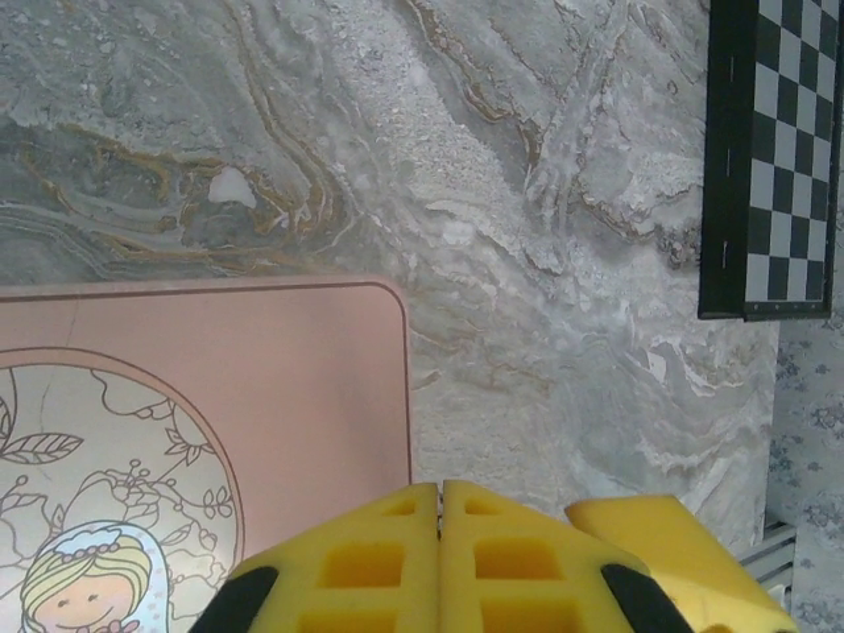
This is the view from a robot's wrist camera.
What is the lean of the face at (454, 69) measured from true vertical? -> 90°
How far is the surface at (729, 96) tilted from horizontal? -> 90°
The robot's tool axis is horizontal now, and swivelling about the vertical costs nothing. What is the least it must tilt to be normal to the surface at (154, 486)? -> 89°
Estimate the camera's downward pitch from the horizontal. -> 57°
